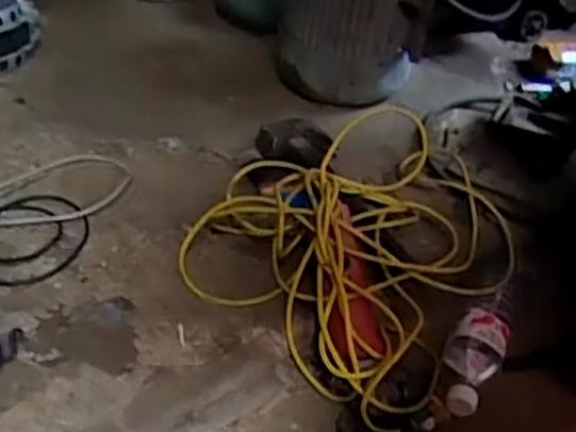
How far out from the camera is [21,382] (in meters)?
0.739

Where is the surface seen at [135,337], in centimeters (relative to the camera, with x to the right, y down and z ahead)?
(-16.4, 13.1, 81.4)

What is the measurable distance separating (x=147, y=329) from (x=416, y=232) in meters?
0.340

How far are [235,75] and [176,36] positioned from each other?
0.088m

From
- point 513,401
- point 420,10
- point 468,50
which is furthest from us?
point 468,50

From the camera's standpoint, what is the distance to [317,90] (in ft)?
3.149

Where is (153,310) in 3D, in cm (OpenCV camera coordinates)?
(-14.8, 10.4, 83.8)

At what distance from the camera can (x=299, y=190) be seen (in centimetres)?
91.7

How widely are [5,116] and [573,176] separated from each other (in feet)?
2.293

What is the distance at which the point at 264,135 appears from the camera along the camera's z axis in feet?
3.080

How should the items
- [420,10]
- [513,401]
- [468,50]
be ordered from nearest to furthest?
[513,401] → [420,10] → [468,50]

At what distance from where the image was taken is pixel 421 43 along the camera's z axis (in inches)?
37.25

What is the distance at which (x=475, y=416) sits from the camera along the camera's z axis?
2.625ft

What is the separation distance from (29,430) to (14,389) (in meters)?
0.049

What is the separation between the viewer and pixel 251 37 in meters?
0.948

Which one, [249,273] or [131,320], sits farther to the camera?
[249,273]

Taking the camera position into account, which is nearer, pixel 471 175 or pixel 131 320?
pixel 131 320

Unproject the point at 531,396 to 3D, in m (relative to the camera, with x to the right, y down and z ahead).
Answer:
(0.258, 0.191, 0.824)

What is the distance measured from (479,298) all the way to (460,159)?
0.202 meters

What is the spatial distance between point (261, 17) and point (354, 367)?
1.381 feet

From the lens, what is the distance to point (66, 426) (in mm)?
723

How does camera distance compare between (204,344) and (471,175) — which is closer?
(204,344)

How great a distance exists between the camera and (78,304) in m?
0.821
